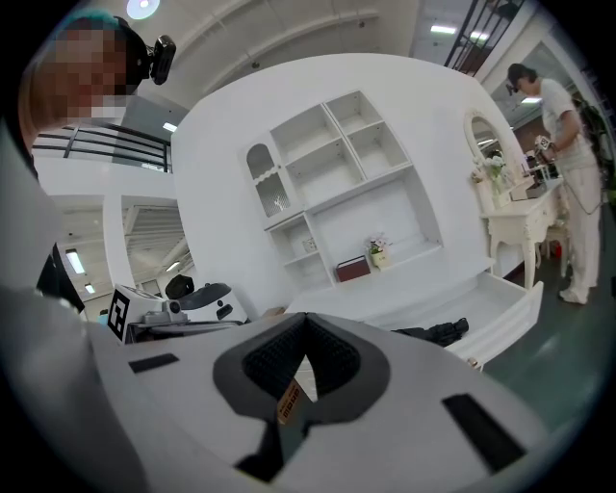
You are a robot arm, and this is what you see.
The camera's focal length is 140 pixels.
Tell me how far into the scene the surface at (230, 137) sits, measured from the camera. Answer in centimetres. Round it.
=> 124 centimetres
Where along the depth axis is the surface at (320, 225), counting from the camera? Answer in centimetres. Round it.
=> 110 centimetres
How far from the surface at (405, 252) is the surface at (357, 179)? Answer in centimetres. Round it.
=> 59 centimetres
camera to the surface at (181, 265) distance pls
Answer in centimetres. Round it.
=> 420 centimetres
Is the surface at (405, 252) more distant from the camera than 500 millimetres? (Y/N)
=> Y
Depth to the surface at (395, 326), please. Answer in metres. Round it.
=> 0.50 metres
